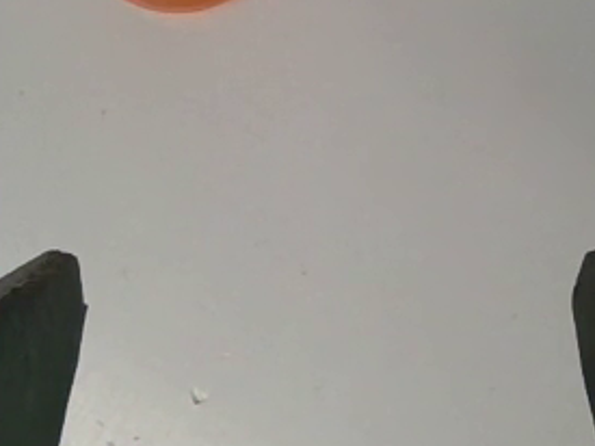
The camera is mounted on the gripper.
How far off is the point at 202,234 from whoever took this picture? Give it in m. 0.362 m
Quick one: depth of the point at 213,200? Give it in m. 0.362 m
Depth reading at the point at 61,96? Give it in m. 0.379 m
